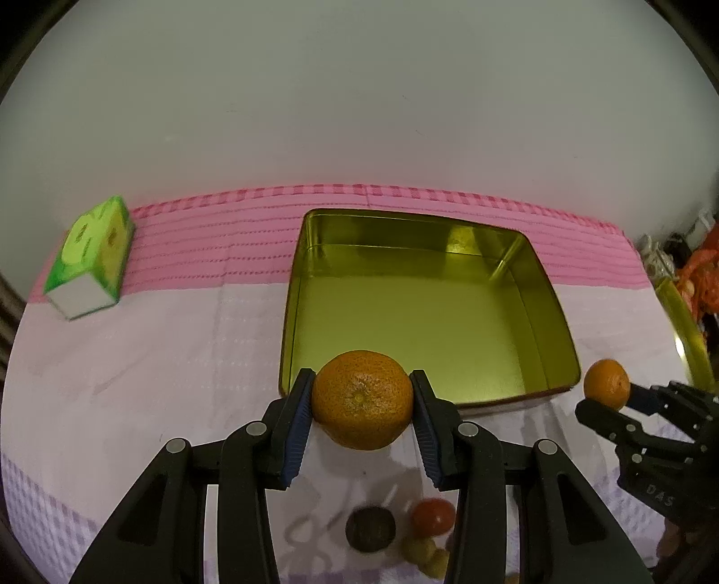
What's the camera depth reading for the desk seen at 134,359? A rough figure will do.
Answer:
Along the camera's viewing axis, the desk seen at 134,359 is 183 mm out.
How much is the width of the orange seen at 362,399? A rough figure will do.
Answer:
Measured across, the orange seen at 362,399 comes to 38 mm.
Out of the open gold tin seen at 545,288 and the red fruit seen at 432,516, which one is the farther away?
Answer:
In terms of distance to the camera, between the open gold tin seen at 545,288 and the red fruit seen at 432,516 the larger belongs to the open gold tin.
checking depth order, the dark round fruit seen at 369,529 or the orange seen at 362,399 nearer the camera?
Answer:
From the camera's viewpoint, the closer of the dark round fruit seen at 369,529 and the orange seen at 362,399 is the orange.
